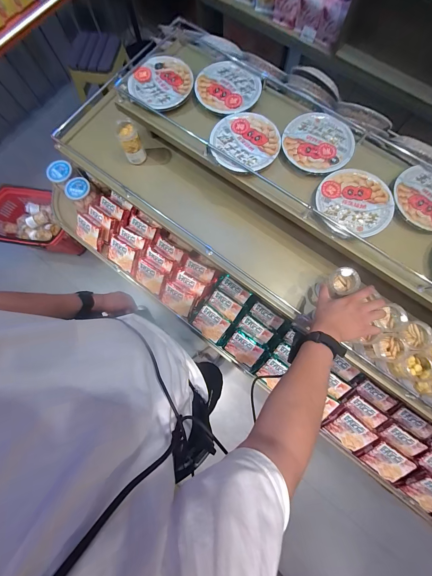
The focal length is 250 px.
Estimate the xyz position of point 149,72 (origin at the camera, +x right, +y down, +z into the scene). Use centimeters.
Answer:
(-18.8, -61.4, 70.5)

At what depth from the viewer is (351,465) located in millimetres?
1815

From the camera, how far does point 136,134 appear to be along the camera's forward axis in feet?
2.36

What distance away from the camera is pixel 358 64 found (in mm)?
1410

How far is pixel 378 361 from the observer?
60.9cm

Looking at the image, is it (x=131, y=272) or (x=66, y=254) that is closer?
(x=131, y=272)

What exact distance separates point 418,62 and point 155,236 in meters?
1.79

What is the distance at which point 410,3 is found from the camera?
1181 millimetres

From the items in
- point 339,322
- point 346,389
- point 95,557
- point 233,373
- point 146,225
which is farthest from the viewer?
point 233,373

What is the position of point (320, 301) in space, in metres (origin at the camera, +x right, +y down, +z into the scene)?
(0.241, 0.031, 0.569)

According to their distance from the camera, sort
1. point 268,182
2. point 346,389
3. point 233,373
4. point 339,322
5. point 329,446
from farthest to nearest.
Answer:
point 329,446 → point 233,373 → point 346,389 → point 268,182 → point 339,322

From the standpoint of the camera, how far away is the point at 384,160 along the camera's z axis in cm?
66.7

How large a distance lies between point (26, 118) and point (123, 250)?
1911 mm

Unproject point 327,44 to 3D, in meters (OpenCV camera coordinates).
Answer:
(0.662, -1.441, 1.465)

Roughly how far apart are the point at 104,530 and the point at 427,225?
2.524 feet

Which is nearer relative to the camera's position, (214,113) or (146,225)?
(214,113)

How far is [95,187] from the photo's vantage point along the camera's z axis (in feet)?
3.43

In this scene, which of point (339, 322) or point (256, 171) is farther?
point (256, 171)

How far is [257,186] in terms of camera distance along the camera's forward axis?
653mm

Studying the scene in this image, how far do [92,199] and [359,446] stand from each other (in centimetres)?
135.0

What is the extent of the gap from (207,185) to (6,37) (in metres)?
2.00

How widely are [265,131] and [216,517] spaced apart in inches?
30.00

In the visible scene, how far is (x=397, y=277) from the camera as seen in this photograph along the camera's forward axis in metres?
0.58
